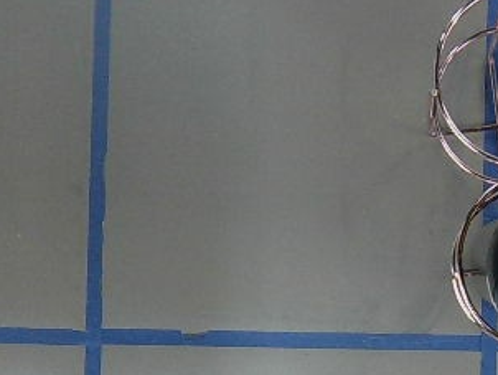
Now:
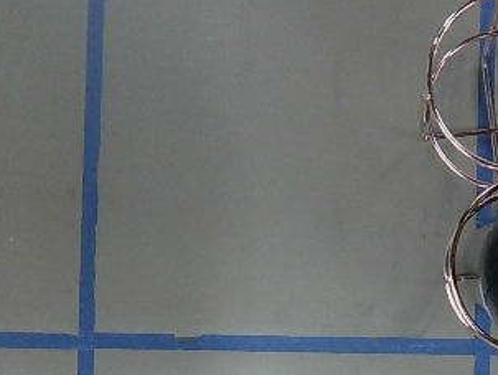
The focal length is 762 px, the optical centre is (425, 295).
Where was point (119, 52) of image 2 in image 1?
[126, 48]
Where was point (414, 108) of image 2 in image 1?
[421, 103]
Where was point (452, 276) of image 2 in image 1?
[459, 272]
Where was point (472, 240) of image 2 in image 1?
[479, 236]
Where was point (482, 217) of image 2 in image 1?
[489, 213]
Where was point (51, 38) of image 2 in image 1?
[59, 35]
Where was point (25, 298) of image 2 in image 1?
[33, 294]
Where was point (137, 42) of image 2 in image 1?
[144, 38]
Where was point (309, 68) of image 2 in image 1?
[315, 64]
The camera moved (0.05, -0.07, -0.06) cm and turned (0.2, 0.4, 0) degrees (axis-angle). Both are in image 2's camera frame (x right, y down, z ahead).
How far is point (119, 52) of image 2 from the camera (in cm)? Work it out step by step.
Match in image 1: (126, 48)
Lens distortion: small
Without the rotation = (126, 48) rotated by (-0.2, -0.4, 0) degrees = (120, 50)
Shift in y = 50 - 52 = -2 px, too small to triangulate
Depth ≈ 46.9 cm
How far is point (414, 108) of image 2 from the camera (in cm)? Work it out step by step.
Match in image 1: (421, 103)
Lens distortion: small
Without the rotation = (421, 103) rotated by (-0.2, -0.4, 0) degrees = (416, 106)
Shift in x = 416 - 414 = 2 px, too small to triangulate
Depth ≈ 47.0 cm
